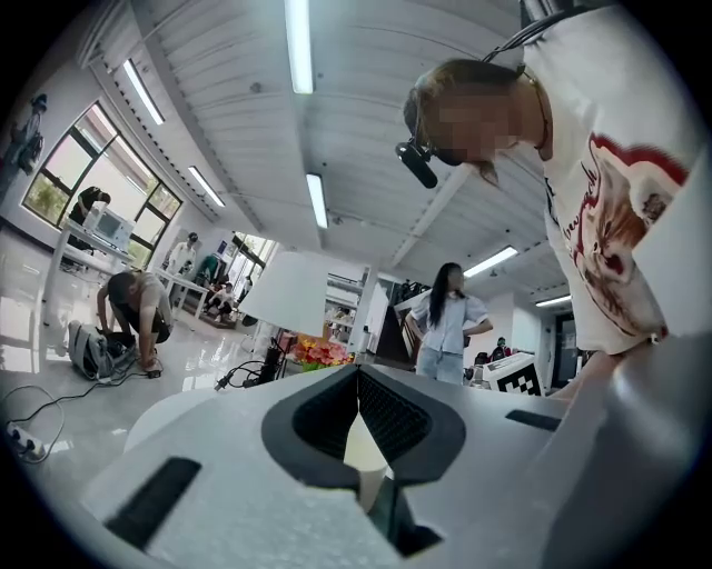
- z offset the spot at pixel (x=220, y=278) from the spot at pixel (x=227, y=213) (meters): 0.93
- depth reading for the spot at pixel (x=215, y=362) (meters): 1.69
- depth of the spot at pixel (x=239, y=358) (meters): 2.14
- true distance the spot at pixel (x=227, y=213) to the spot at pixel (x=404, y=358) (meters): 7.22
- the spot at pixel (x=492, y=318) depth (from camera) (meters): 3.86
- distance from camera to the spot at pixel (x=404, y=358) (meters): 5.52
